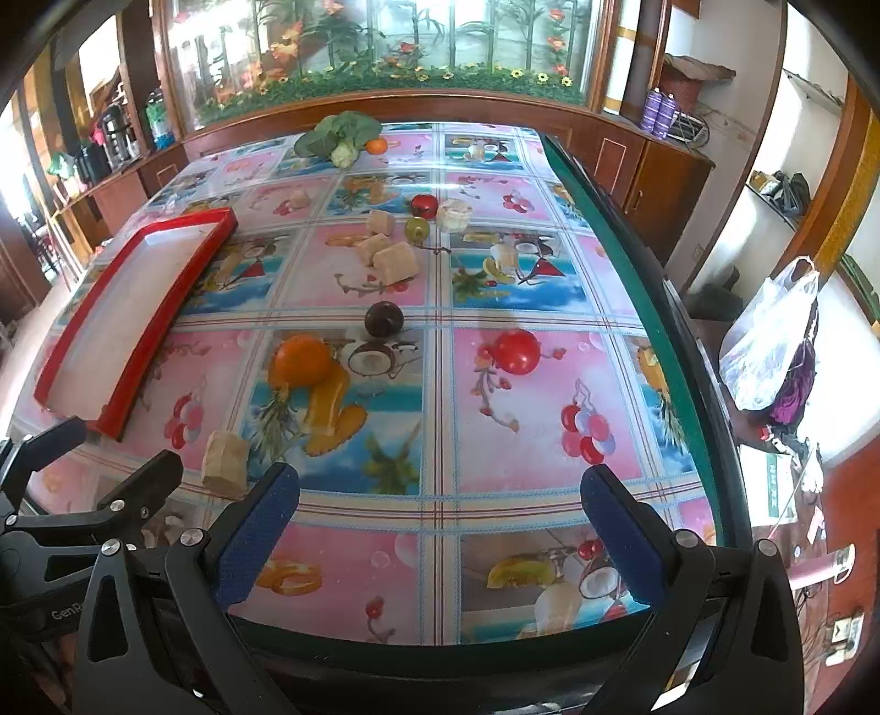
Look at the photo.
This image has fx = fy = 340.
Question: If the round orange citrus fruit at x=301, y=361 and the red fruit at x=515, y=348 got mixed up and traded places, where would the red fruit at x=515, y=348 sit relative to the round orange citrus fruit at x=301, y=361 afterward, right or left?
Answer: left

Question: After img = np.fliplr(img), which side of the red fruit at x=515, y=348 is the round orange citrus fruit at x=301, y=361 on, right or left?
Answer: right

